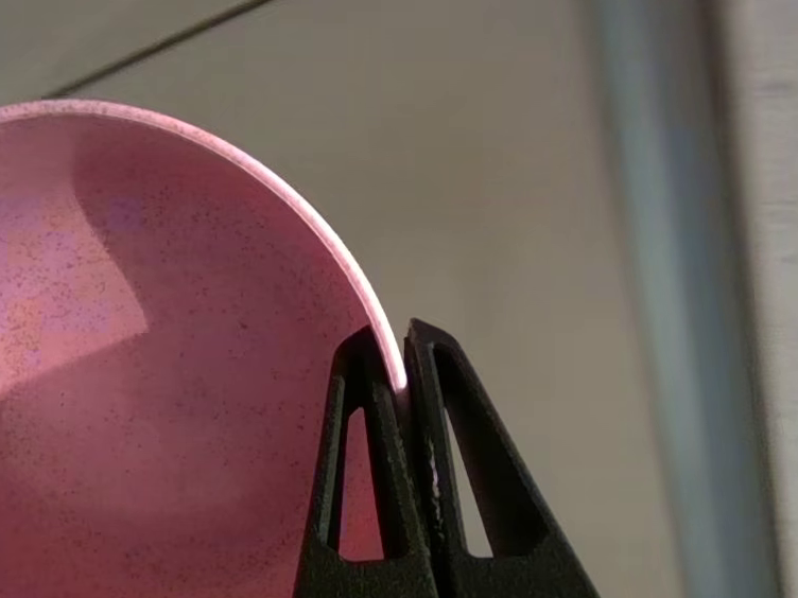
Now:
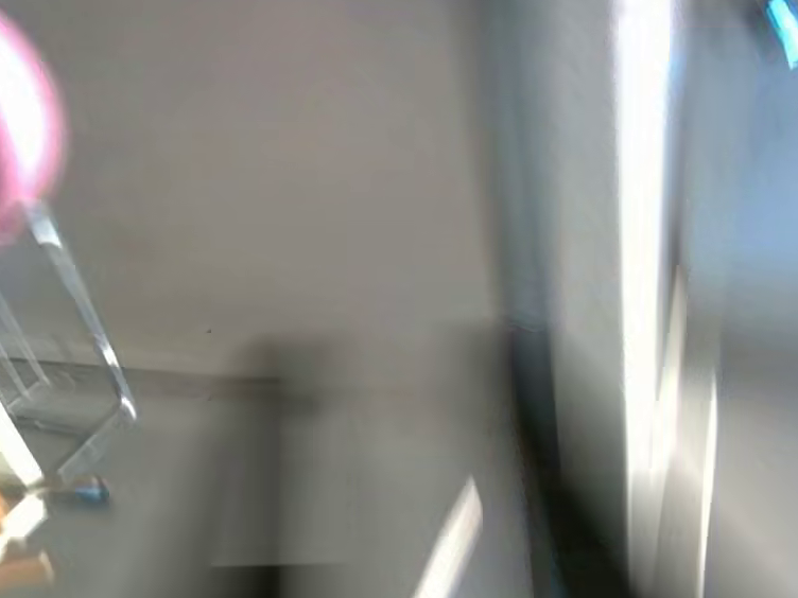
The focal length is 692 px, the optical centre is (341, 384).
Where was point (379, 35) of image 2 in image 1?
[505, 206]
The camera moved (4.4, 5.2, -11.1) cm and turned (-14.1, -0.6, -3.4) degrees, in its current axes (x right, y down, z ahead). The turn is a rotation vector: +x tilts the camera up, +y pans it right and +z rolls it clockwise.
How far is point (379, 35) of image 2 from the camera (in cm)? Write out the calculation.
In image 1: (505, 206)
Lens distortion: small
Corrected for the turn = (505, 206) rotated by (14.1, 0.6, 3.4) degrees = (546, 19)
Parallax in x = 546 - 379 = 167 px
Pixels from centre = 546 - 341 = 205 px
Depth = (focal length · move right - pixels from centre · move ahead) / parallax = (692 · 4.4 - 205 · (-11.1)) / 167 = (3044.8 - (-2275.5)) / 167 = 5320.3 / 167 = 31.9 cm
